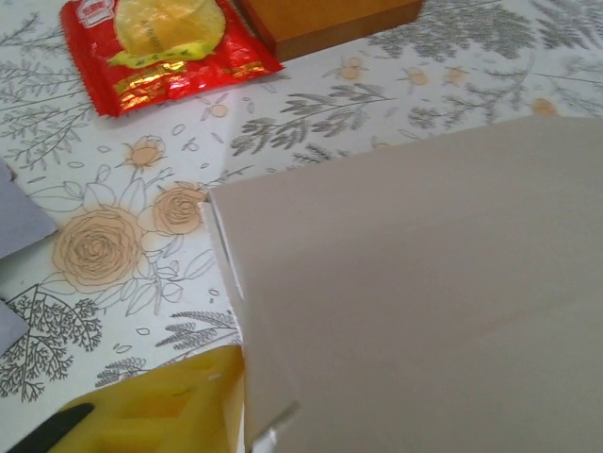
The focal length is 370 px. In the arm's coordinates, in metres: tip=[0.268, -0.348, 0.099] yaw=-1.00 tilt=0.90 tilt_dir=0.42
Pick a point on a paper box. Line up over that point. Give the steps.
Paper box: at (415, 285)
Where the gripper would land: (288, 373)
Gap right in the picture ~ 0.058 m
Gap up in the picture ~ 0.037 m
Picture right, in the arm's axes = (cos(yaw), sin(yaw)) = (cos(-1.00), sin(-1.00)) = (0.540, -0.841)
Picture up, in the arm's axes = (-sin(yaw), cos(yaw)) = (0.841, 0.540)
Move = gap right * picture right + gap up * picture up = 0.058 * (0.540, -0.841) + 0.037 * (0.841, 0.540) = (0.062, -0.029) m
New position = tip + move = (0.268, -0.348) + (0.062, -0.029) = (0.330, -0.377) m
Length of the move = sqrt(0.062**2 + (-0.029)**2) = 0.068 m
Already lined up (within 0.02 m)? 0.068 >= 0.02, so no
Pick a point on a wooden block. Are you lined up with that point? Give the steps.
Wooden block: at (296, 28)
Where the gripper would land: (288, 373)
Gap right in the picture ~ 0.003 m
Gap up in the picture ~ 0.195 m
Picture right, in the arm's axes = (cos(yaw), sin(yaw)) = (cos(-1.00), sin(-1.00)) = (0.540, -0.841)
Picture up, in the arm's axes = (-sin(yaw), cos(yaw)) = (0.841, 0.540)
Move = gap right * picture right + gap up * picture up = 0.003 * (0.540, -0.841) + 0.195 * (0.841, 0.540) = (0.166, 0.103) m
New position = tip + move = (0.268, -0.348) + (0.166, 0.103) = (0.434, -0.245) m
Length of the move = sqrt(0.166**2 + 0.103**2) = 0.195 m
Lined up (within 0.02 m)? 0.195 >= 0.02, so no
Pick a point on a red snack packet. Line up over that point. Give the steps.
Red snack packet: at (124, 82)
Where the gripper would land: (288, 373)
Gap right in the picture ~ -0.088 m
Gap up in the picture ~ 0.143 m
Picture right, in the arm's axes = (cos(yaw), sin(yaw)) = (cos(-1.00), sin(-1.00)) = (0.540, -0.841)
Picture up, in the arm's axes = (-sin(yaw), cos(yaw)) = (0.841, 0.540)
Move = gap right * picture right + gap up * picture up = -0.088 * (0.540, -0.841) + 0.143 * (0.841, 0.540) = (0.073, 0.151) m
New position = tip + move = (0.268, -0.348) + (0.073, 0.151) = (0.341, -0.197) m
Length of the move = sqrt(0.073**2 + 0.151**2) = 0.168 m
Already lined up (within 0.02 m)? 0.168 >= 0.02, so no
